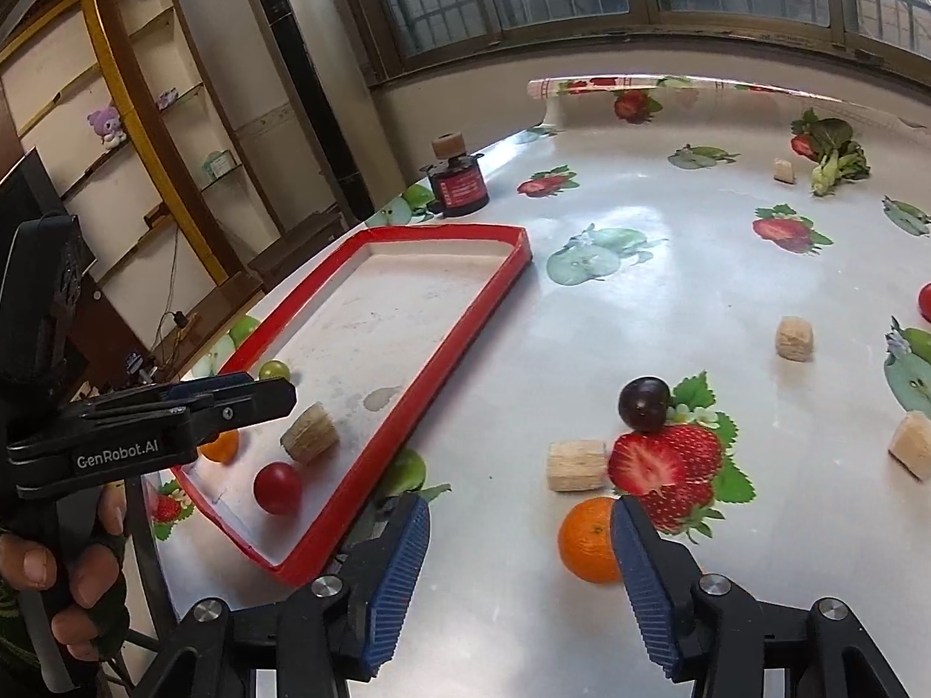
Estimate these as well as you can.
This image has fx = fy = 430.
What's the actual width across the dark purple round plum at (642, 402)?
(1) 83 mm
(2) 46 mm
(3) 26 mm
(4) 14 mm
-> 3
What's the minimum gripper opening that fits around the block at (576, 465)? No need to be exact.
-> 27 mm
